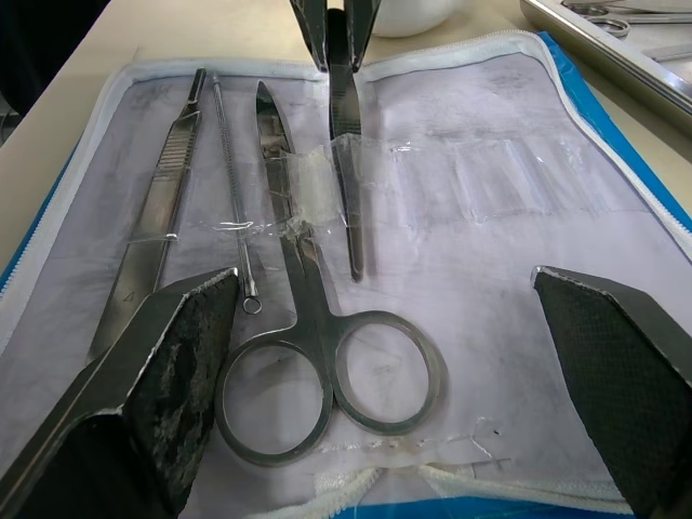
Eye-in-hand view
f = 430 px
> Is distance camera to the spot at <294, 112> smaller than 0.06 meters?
No
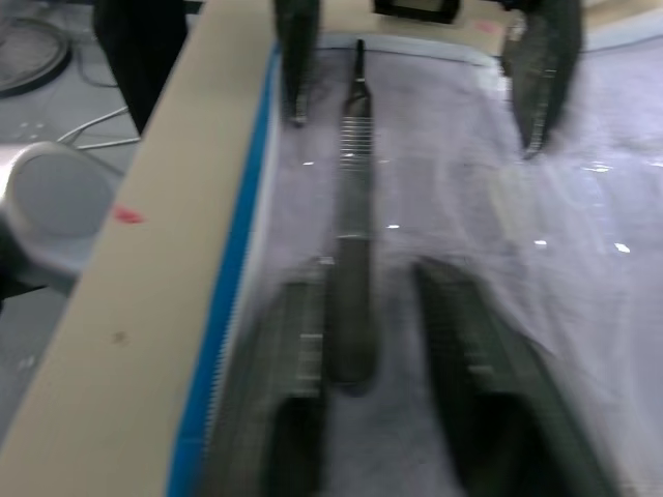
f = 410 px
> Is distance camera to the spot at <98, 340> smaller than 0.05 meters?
No
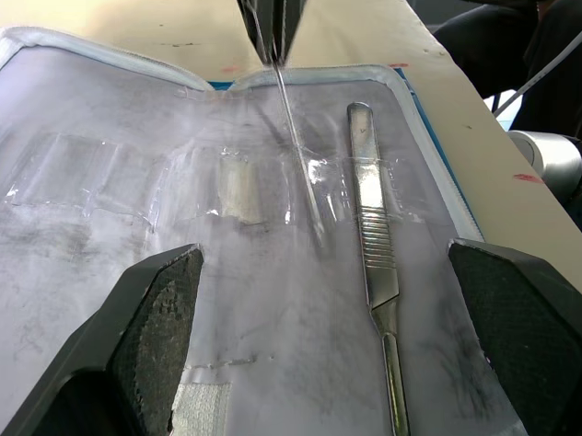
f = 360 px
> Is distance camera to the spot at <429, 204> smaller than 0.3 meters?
Yes
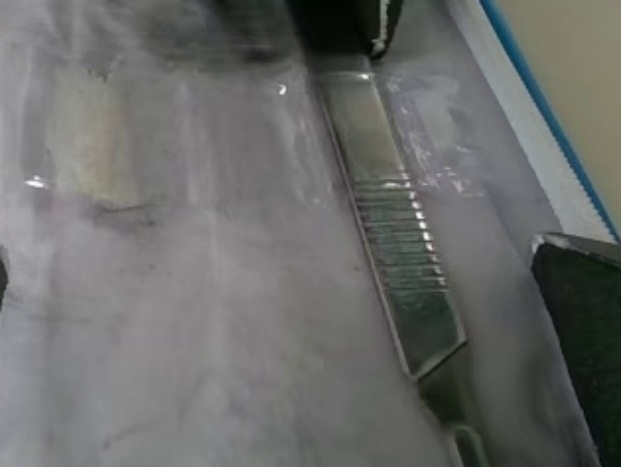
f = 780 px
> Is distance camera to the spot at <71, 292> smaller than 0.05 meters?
No
